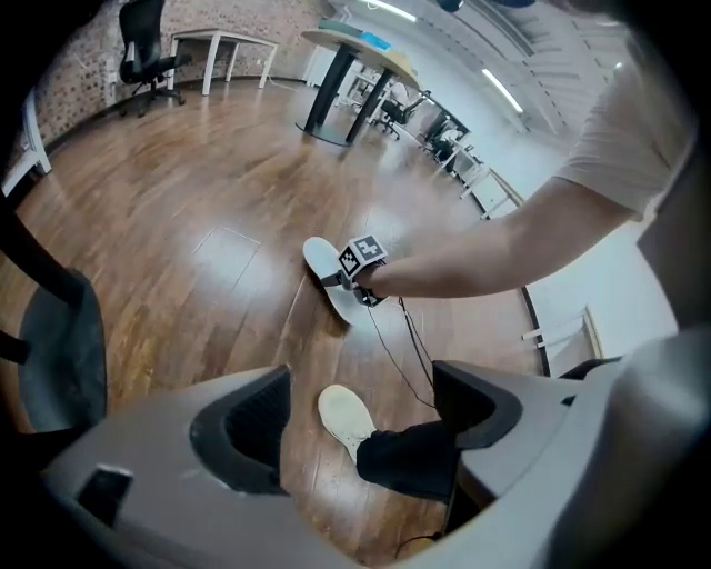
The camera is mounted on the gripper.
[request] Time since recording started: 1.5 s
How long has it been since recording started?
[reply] 1.5 seconds
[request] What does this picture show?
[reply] It shows a person's arm reaching down with a marker-covered device toward a pale, flat, rounded object above a wooden floor in an office-like room.
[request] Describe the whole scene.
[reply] A wide-angle view looks across a brown wooden floor in a room with tables, office chairs and bright ceiling lights. An arm in a light short sleeve reaches in from the right, with a cube bearing black-and-white markers near the hand and a pale rounded object beside it. A light-coloured shoe and a dark trouser leg are visible below, between the grey and black parts of the gripper.
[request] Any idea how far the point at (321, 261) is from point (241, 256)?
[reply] 263 mm
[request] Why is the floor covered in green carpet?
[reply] The floor isn't green carpet; it is brown wood.
